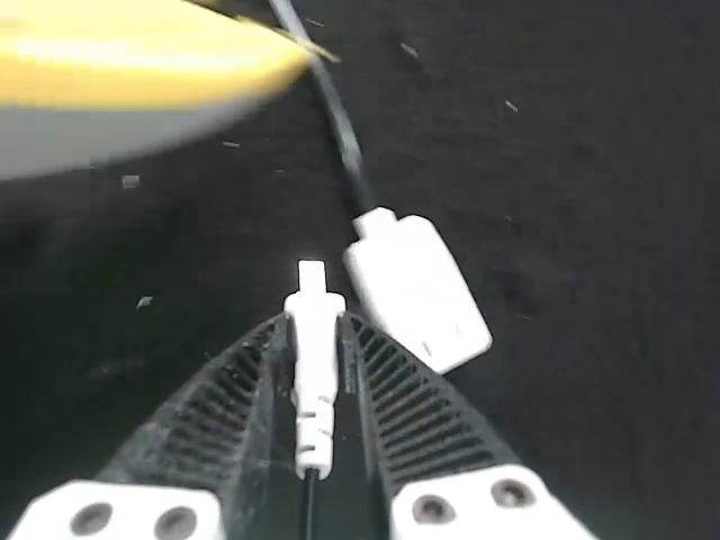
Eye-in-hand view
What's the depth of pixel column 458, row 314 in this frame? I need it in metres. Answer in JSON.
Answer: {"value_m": 0.160}
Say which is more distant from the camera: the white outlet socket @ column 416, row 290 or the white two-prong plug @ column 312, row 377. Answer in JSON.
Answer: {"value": "white outlet socket"}
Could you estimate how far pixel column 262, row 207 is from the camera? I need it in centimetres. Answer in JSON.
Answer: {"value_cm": 17.4}
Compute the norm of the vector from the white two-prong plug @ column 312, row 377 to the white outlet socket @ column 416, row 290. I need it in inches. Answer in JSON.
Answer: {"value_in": 2.2}
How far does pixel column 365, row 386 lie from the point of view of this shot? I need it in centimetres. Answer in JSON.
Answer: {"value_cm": 10.5}
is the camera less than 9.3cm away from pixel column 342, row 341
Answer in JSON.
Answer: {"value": false}
